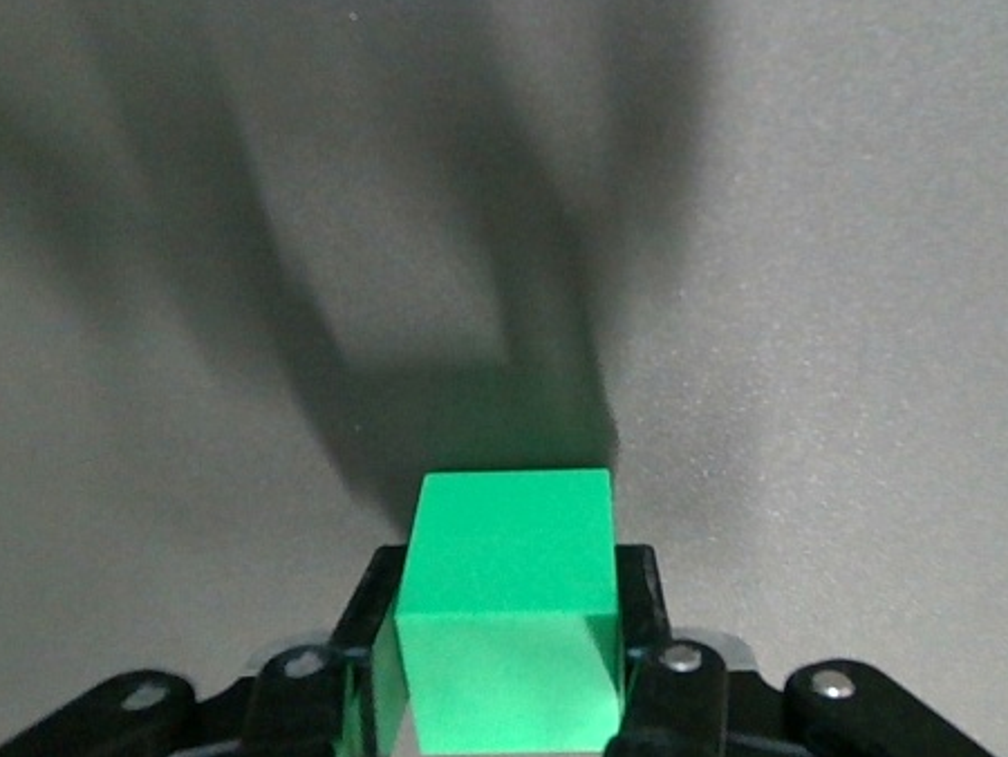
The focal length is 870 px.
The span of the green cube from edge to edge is 3.4 centimeters.
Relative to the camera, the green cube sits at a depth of 13.3 centimeters.
